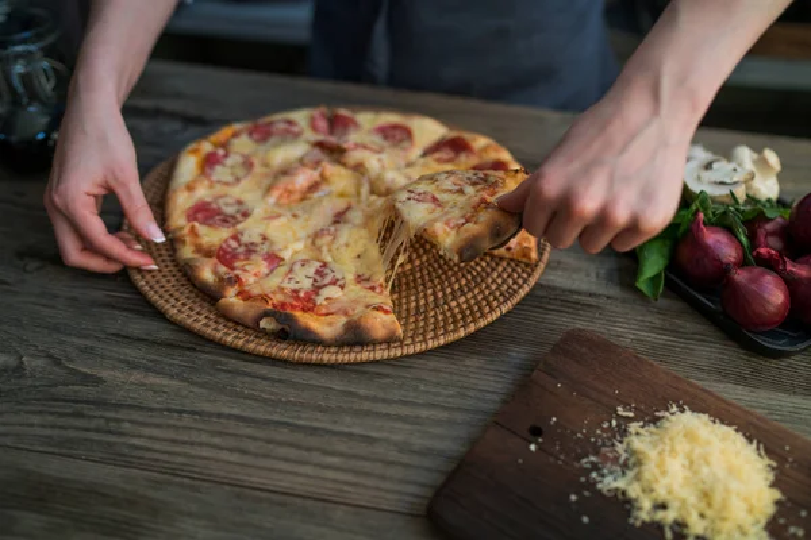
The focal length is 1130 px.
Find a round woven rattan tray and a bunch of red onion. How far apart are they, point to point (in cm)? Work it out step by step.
Round woven rattan tray: pixel (416, 297), depth ~ 91.9 cm
Bunch of red onion: pixel (735, 278), depth ~ 87.7 cm
Offset in the image plane ~ 24.8 cm
Depth offset = 91.9 - 87.7 = 4.2 cm
Total distance = sqrt(offset in the image plane**2 + depth offset**2) = sqrt(24.8**2 + 4.2**2) = 25.2 cm
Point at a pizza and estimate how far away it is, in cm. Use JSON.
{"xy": [327, 215], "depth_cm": 98.6}
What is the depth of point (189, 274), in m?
0.923
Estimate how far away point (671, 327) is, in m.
0.910
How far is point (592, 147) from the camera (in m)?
0.787
